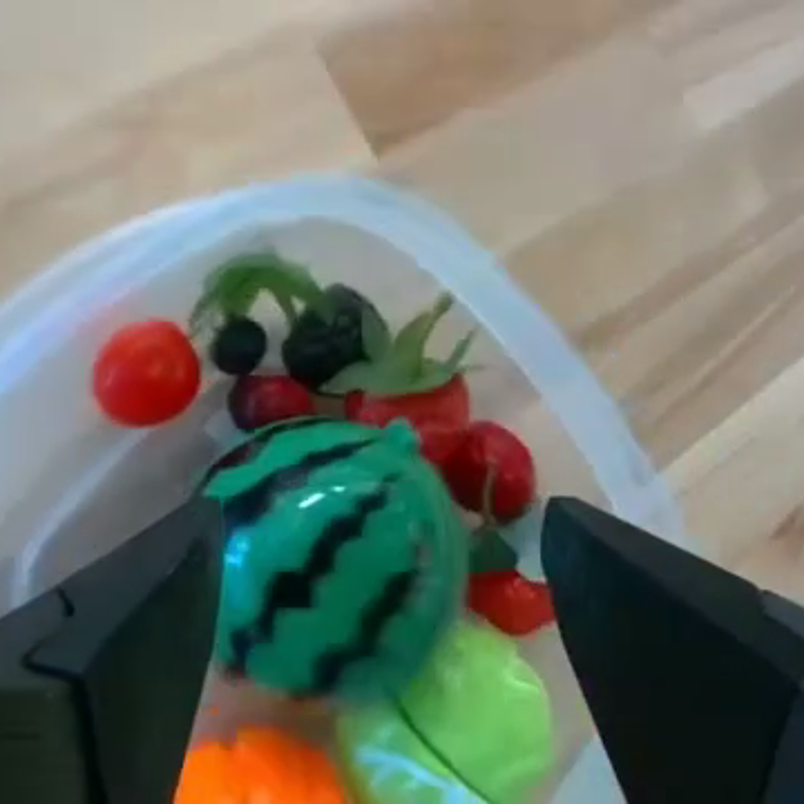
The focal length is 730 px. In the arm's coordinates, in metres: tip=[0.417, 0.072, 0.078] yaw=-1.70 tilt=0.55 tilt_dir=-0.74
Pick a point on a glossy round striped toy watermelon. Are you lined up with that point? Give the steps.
Glossy round striped toy watermelon: pixel (331, 559)
Spot straight below the gripper: (366, 530)
Error right in the picture ~ -0.006 m
Error up in the picture ~ -0.005 m
Picture right, in the arm's axes = (cos(yaw), sin(yaw)) = (cos(-1.70), sin(-1.70)) = (-0.129, -0.992)
Picture up, in the arm's axes = (-sin(yaw), cos(yaw)) = (0.992, -0.129)
Move = error right * picture right + error up * picture up = -0.006 * (-0.129, -0.992) + (-0.005) * (0.992, -0.129) = (-0.004, 0.007) m
New position = tip + move = (0.417, 0.072) + (-0.004, 0.007) = (0.413, 0.079) m
Length of the move = sqrt((-0.004)**2 + 0.007**2) = 0.008 m
Lined up (within 0.02 m)? 0.008 < 0.02, so yes
